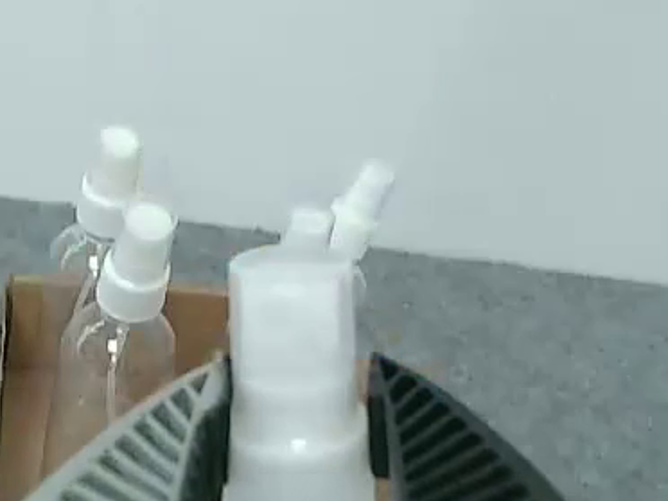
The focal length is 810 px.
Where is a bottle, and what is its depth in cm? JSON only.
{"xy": [115, 360], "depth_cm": 29.2}
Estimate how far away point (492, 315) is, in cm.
56.6
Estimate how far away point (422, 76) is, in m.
0.531
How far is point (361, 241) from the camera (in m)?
0.351
